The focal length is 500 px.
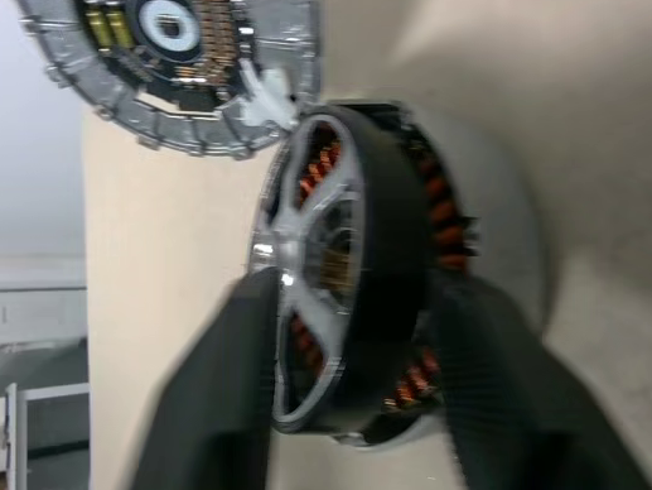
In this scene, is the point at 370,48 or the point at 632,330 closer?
the point at 632,330

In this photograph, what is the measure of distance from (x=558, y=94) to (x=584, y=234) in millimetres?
33

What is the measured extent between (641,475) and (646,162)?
68mm

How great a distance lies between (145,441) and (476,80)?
121mm

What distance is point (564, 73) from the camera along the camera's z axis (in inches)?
4.62

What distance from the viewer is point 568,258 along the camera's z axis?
4.61 inches

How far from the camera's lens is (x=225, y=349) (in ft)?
0.230

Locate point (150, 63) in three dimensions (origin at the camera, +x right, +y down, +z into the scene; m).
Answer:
(-0.056, -0.058, 0.154)

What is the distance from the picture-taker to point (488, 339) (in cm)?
7.4

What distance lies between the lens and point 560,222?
0.388ft

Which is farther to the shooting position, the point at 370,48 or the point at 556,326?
the point at 370,48

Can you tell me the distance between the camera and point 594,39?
0.366ft

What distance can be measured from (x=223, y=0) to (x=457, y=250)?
0.089 m

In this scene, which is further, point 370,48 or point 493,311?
point 370,48

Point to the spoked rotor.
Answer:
[338,263]

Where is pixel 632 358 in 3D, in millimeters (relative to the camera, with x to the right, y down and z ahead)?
(63, 23, 107)

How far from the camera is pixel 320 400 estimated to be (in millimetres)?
99

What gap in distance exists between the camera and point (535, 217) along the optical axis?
4.80 inches
